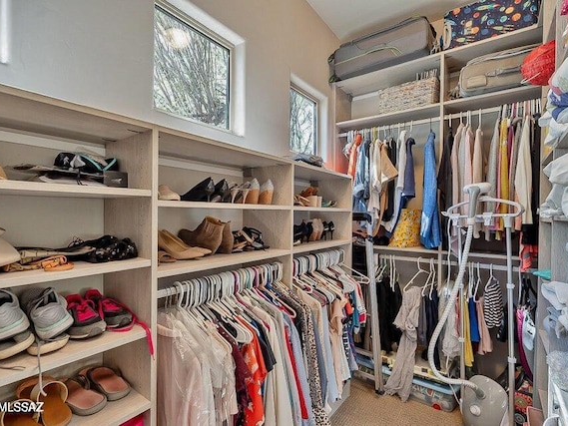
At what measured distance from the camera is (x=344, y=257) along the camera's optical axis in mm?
2381

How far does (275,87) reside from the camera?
83.3 inches

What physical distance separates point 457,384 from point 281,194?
1785 mm

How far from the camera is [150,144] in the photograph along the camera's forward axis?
41.0 inches

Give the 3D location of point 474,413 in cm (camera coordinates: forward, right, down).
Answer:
(189, 119, 126)

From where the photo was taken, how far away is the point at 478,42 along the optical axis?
2.14 m

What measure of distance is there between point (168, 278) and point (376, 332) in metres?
1.68

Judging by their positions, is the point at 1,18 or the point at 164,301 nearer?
the point at 1,18

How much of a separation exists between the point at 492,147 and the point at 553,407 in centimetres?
160

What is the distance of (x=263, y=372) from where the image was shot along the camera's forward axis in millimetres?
1263

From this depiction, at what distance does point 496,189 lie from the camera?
203cm

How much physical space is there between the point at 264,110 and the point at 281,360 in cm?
154

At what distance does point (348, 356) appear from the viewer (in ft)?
6.61

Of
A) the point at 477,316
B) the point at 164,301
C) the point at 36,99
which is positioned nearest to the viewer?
the point at 36,99

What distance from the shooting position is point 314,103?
2782mm

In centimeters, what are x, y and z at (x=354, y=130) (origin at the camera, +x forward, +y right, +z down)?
(287, 68, -80)

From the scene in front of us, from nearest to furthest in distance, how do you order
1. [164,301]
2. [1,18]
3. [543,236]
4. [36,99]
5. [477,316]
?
[36,99]
[1,18]
[164,301]
[543,236]
[477,316]

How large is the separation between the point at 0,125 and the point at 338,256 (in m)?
2.01

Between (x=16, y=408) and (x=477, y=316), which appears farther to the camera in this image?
(x=477, y=316)

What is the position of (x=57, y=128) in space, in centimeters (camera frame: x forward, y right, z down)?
(100, -78, -29)

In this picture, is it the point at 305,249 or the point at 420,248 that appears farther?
the point at 420,248

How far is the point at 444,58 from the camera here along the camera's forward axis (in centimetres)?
230

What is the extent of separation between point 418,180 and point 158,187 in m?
2.32
